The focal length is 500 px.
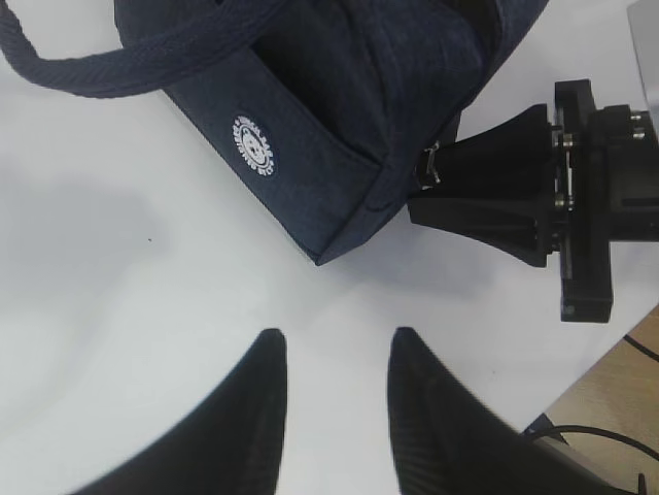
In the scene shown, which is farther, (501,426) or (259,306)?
(259,306)

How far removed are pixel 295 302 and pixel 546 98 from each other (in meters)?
0.254

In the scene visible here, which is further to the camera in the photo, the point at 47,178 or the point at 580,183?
the point at 47,178

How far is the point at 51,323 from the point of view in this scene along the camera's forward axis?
297 mm

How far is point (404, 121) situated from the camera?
0.181 m

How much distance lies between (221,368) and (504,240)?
0.590 ft

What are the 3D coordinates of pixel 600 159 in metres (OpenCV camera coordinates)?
(0.100, -0.026, 0.189)

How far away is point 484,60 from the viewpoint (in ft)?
0.614

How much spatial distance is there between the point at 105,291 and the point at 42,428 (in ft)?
0.261

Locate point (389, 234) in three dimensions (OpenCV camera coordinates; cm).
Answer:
(4.1, 0.3, 34.4)

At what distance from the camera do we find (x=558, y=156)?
20.0cm

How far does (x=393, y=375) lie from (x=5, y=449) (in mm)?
265

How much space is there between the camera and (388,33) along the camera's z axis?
0.166 metres

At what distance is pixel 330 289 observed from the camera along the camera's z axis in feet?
1.071

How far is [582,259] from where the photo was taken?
193mm

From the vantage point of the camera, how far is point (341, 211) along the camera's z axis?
229 millimetres

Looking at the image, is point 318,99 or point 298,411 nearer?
point 318,99
